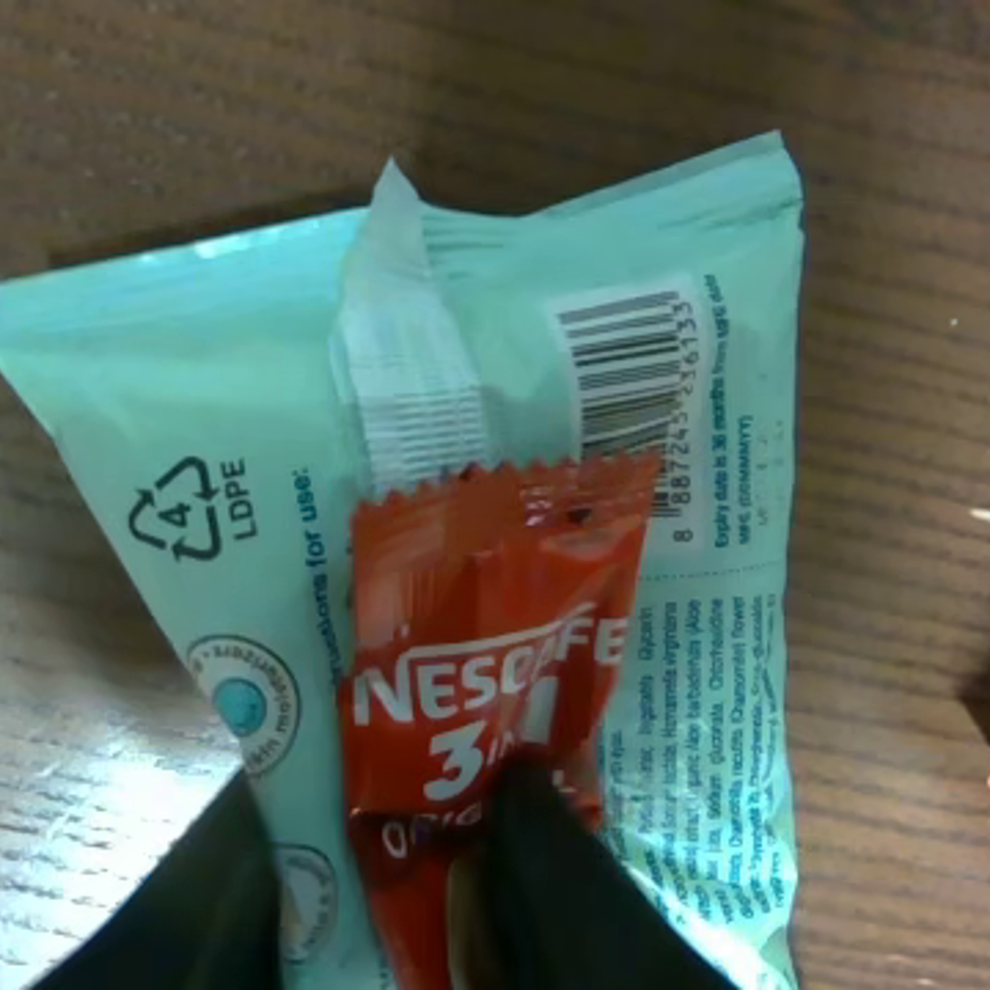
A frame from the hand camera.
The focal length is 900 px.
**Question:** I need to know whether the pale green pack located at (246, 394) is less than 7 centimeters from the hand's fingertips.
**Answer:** yes

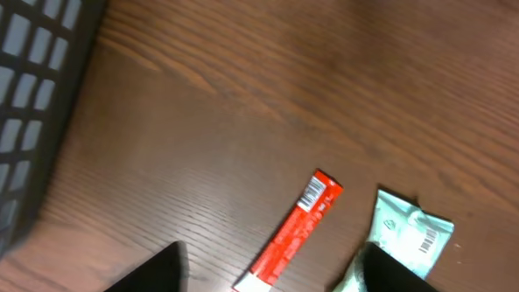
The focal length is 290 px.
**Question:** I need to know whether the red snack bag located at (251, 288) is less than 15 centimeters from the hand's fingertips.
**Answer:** no

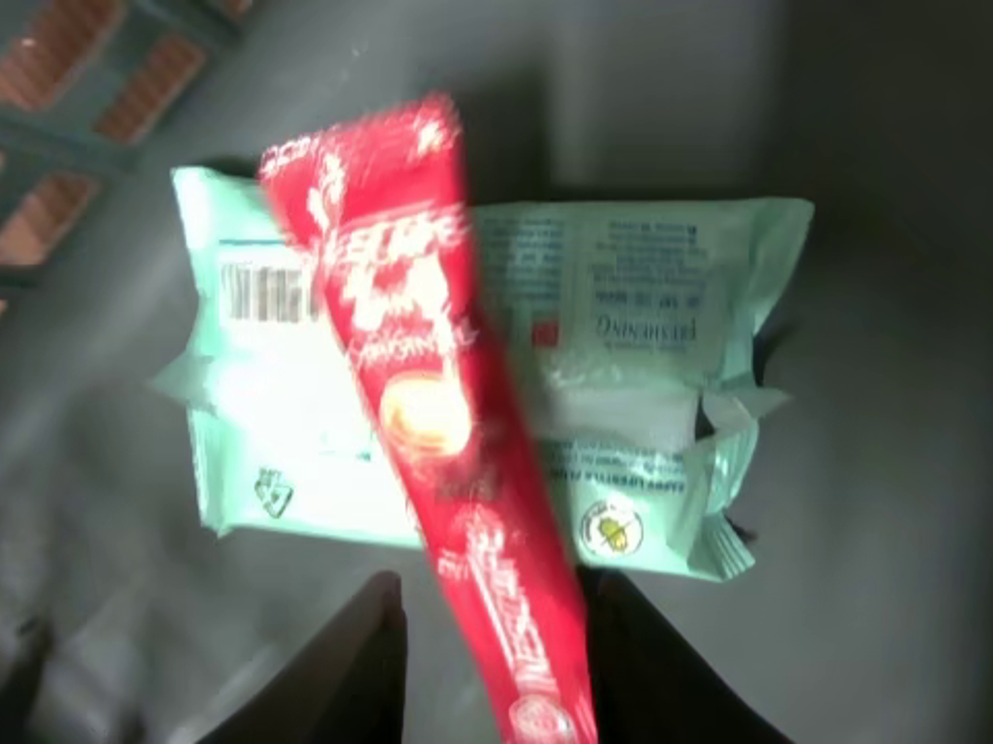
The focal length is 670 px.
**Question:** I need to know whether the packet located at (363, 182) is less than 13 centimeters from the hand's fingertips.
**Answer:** yes

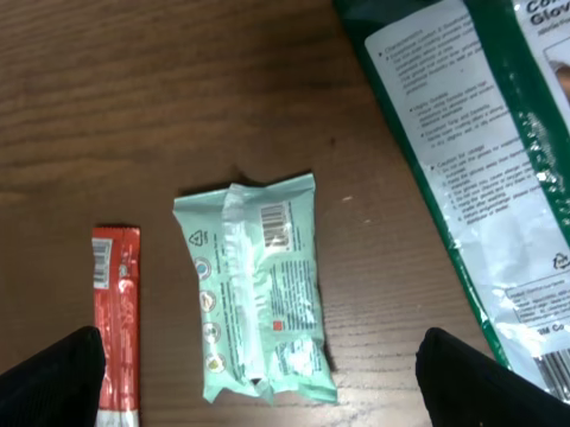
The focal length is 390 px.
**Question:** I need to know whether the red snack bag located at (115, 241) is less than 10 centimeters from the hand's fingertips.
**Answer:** no

